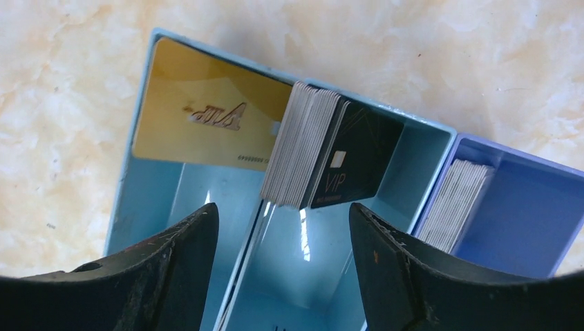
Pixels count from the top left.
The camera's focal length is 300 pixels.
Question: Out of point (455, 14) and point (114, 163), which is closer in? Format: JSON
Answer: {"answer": "point (455, 14)"}

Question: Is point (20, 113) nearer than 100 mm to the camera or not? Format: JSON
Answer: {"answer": false}

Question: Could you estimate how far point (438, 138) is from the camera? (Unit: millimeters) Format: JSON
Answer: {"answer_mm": 144}

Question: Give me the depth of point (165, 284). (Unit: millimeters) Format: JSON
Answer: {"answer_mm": 83}

